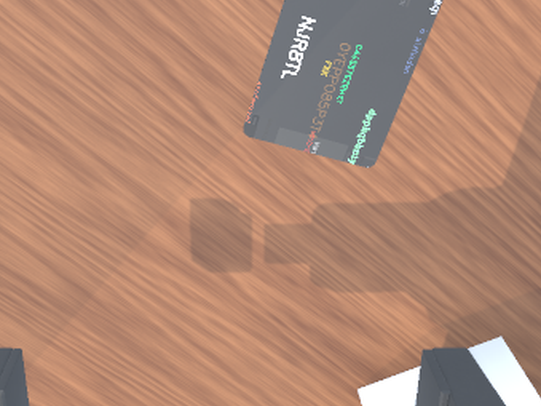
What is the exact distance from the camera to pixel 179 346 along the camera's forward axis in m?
0.303

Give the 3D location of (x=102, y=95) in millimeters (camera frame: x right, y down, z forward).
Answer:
(-62, -40, 247)

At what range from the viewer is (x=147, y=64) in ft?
0.800

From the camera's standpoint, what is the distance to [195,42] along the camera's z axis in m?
0.242

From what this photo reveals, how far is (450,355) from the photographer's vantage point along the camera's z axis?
6.39 inches

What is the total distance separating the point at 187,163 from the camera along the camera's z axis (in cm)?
26.3

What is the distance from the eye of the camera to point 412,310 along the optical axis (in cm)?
30.5

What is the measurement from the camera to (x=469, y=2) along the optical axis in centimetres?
24.5

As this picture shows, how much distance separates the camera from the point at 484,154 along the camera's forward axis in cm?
27.4
